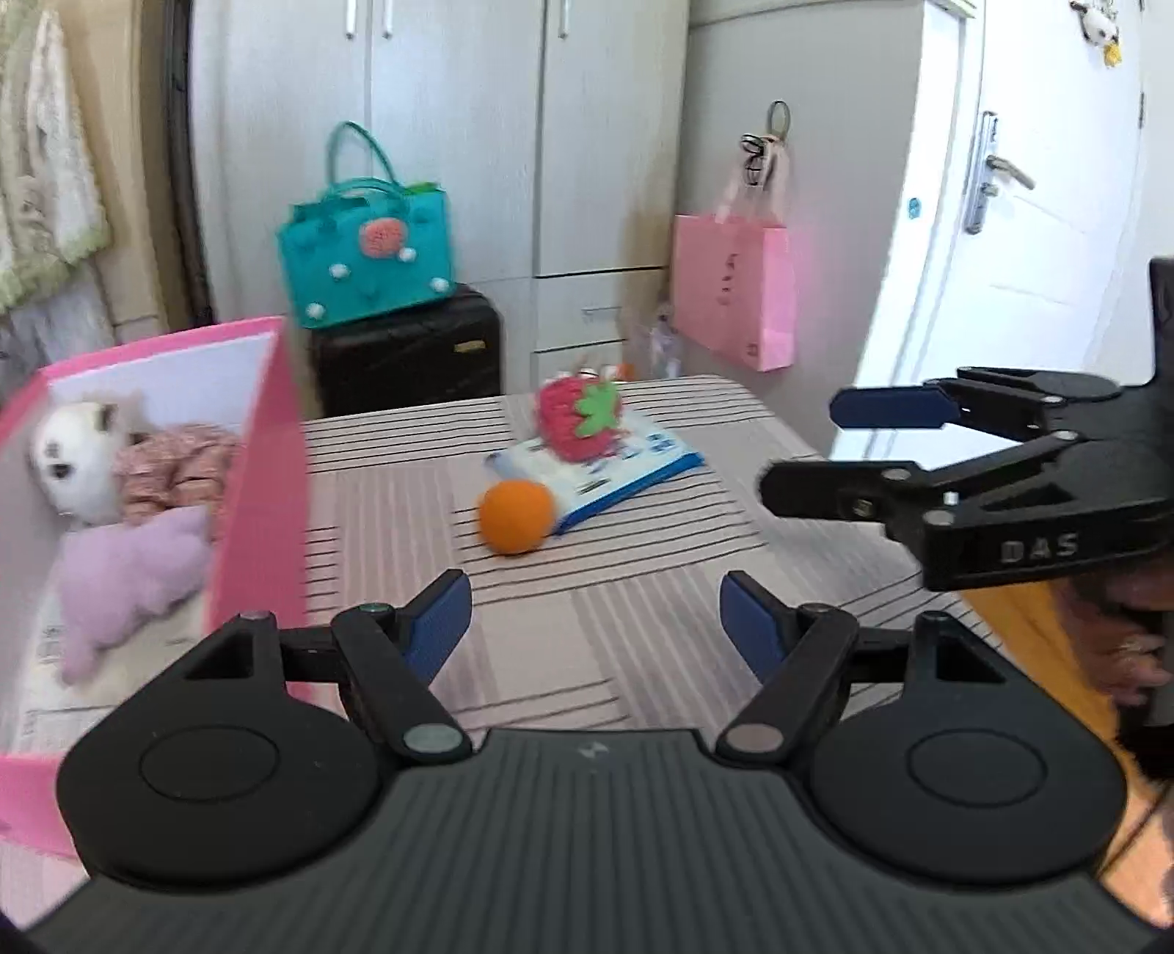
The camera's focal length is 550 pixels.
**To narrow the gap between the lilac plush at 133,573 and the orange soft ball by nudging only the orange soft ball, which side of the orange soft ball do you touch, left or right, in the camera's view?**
right

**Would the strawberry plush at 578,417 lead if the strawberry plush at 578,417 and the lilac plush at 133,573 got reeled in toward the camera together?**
no

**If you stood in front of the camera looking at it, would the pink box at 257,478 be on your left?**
no

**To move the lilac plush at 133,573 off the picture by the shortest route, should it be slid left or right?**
left

